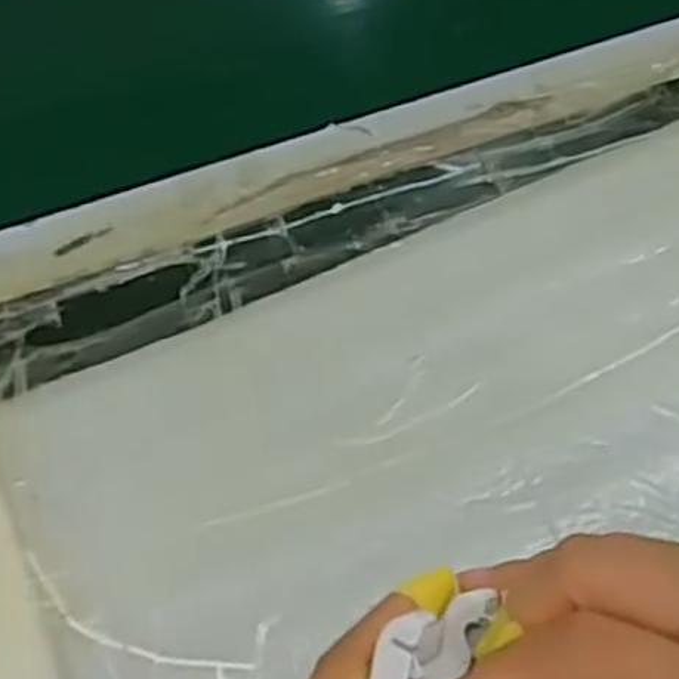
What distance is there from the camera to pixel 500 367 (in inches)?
15.69

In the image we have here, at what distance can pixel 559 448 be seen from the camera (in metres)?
0.382

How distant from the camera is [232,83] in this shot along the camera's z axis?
61.5 cm

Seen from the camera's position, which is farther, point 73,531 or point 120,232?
point 120,232

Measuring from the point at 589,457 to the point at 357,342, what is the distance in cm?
10.8

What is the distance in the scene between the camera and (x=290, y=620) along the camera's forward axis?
366mm

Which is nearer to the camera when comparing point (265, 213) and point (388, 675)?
point (388, 675)

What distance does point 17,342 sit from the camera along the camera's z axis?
0.433 meters

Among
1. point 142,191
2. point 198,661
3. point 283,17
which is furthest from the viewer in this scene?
point 283,17

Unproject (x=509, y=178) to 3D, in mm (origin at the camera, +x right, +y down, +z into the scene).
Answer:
(81, -77, 443)

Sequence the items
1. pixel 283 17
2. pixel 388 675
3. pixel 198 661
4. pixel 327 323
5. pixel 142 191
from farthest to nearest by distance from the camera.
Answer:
pixel 283 17
pixel 142 191
pixel 327 323
pixel 198 661
pixel 388 675

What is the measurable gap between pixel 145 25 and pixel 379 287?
0.306m

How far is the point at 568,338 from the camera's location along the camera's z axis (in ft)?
1.309

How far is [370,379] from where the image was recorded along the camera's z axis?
0.408 metres

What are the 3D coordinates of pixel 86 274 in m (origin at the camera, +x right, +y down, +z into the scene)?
(-0.114, -0.031, 0.445)

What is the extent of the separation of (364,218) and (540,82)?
12.0 centimetres

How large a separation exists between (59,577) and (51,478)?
0.039 meters

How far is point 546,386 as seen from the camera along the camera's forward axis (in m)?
0.392

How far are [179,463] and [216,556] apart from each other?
0.137 feet

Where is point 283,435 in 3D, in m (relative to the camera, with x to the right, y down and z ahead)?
(-0.022, 0.038, 0.402)

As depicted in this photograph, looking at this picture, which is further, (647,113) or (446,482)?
(647,113)

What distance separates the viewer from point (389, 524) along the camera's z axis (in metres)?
0.383
